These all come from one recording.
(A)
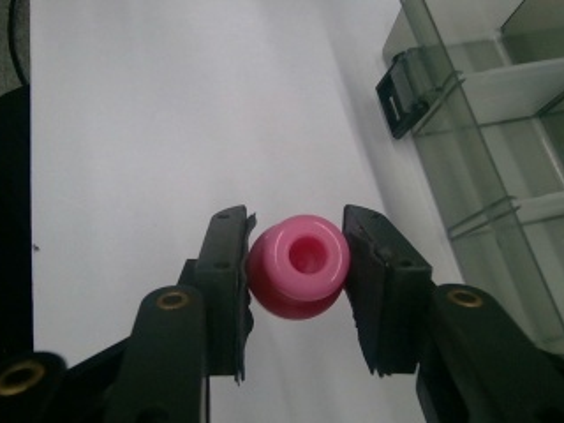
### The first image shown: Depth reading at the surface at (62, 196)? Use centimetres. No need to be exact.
approx. 15 cm

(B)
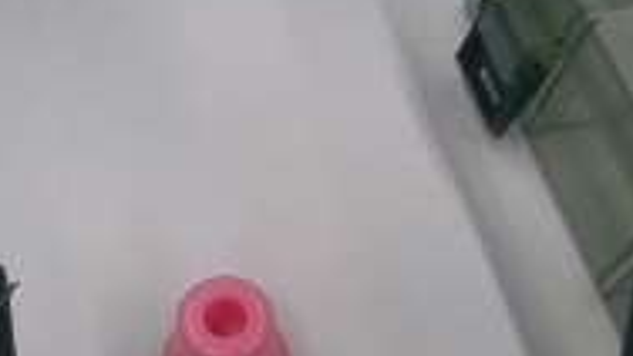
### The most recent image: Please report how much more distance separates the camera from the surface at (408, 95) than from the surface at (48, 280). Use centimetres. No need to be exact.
approx. 4 cm

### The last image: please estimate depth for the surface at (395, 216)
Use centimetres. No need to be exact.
approx. 18 cm

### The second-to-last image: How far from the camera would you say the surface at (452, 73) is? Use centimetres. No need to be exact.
approx. 14 cm

